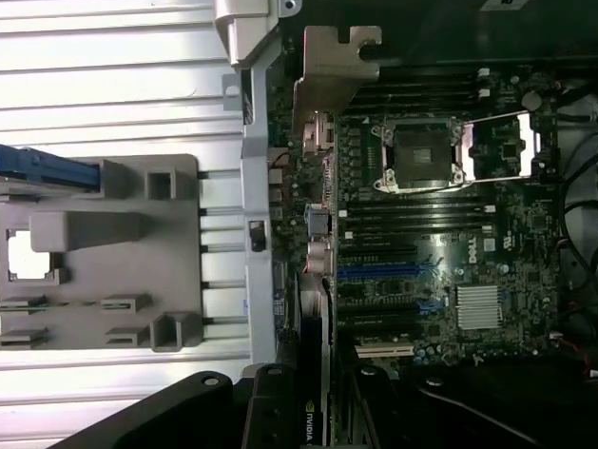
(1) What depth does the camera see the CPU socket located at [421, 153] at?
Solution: 38.3 centimetres.
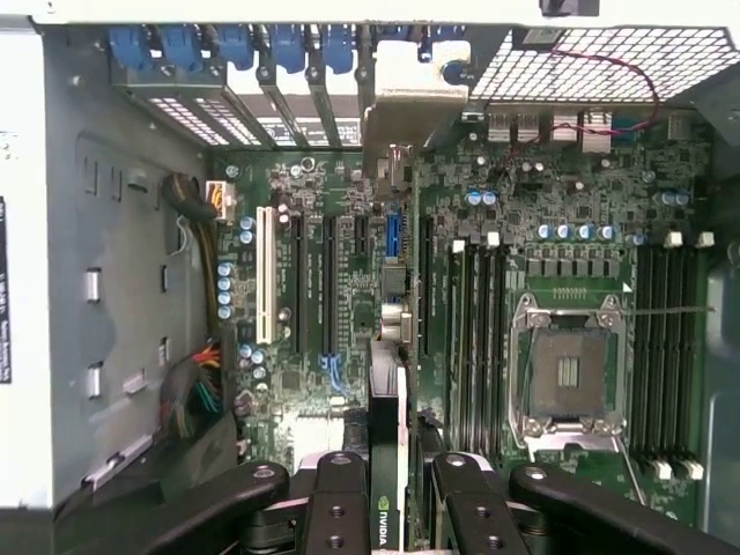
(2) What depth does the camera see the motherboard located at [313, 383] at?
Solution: 30.1 centimetres.
